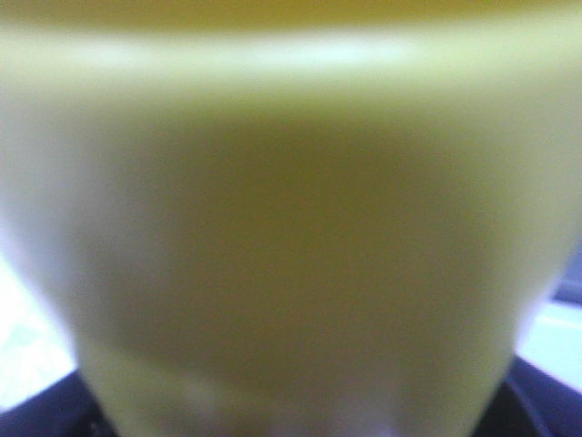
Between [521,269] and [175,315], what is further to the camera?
[521,269]

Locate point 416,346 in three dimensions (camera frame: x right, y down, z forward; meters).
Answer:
(0.045, 0.049, 0.158)

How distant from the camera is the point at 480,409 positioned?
136mm

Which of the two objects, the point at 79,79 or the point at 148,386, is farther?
the point at 79,79

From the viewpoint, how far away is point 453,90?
0.437ft

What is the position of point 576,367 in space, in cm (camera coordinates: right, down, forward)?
(26.8, 14.8, 42.0)

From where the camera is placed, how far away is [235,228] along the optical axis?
16.0cm

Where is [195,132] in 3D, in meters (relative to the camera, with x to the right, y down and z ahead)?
(-0.030, -0.025, 0.147)

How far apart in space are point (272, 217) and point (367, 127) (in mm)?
63

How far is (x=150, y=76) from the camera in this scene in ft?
0.660

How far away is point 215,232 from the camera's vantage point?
162 millimetres

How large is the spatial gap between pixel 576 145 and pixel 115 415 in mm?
235

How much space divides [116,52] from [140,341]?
5.58 inches

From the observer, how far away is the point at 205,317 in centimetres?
16.2

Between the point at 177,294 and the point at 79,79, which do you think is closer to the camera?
the point at 177,294

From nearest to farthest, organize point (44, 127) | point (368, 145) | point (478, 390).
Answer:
1. point (368, 145)
2. point (478, 390)
3. point (44, 127)

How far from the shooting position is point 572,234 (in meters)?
0.267

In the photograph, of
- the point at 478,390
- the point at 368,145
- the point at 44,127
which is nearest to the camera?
the point at 368,145

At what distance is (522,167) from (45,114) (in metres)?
0.212

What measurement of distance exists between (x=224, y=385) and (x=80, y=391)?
61 millimetres

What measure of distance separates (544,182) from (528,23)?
0.087m

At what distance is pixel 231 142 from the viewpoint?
10.3 cm

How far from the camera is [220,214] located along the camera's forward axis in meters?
0.131
